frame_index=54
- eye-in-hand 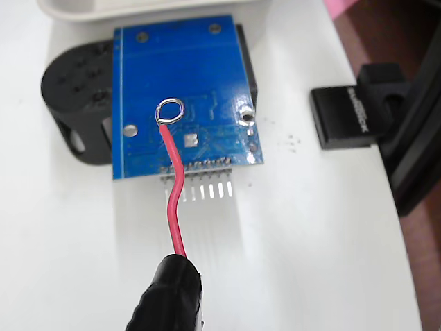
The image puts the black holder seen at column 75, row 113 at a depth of twelve inches.
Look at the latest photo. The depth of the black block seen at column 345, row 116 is fourteen inches.
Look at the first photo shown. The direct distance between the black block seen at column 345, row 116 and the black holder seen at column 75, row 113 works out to eight inches.
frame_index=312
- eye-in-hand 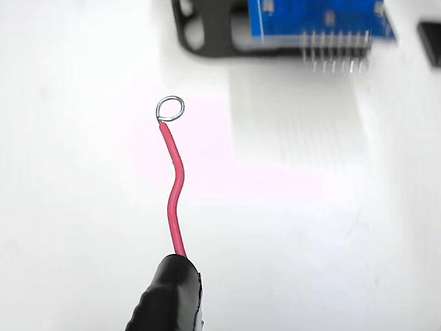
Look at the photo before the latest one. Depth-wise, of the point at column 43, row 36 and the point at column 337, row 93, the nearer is the point at column 337, row 93.
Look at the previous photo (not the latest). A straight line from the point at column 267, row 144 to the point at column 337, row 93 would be three inches long.
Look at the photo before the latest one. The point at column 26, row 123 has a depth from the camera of fifteen inches.
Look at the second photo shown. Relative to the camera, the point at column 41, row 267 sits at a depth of eleven inches.
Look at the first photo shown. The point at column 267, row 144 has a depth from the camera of fourteen inches.
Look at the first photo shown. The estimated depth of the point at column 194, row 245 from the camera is thirteen inches.
